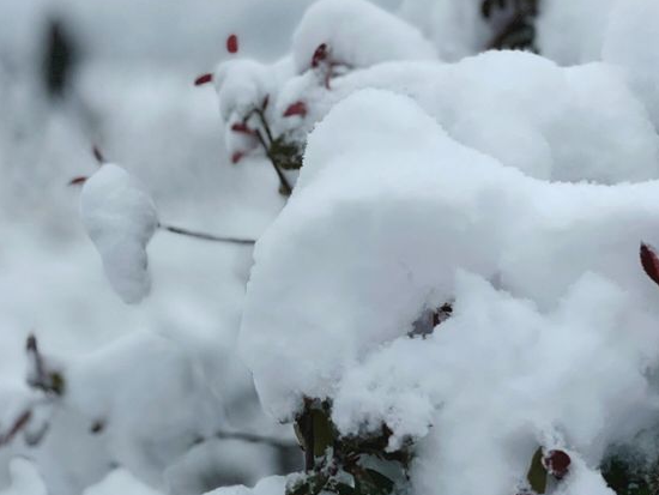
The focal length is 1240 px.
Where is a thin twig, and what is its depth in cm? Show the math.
Location: (205, 235)
Edges: (159, 227), (254, 243)
Size in the image = sqrt((254 - 159)^2 + (243 - 227)^2) = 96 px
Actual size ≈ 5.0 cm
Depth = focal length * actual size / size in the image = 1240 * 5.0 / 96 = 64.6 cm
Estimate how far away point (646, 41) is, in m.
0.552
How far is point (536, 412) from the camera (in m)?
0.442
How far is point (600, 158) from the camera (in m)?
0.534
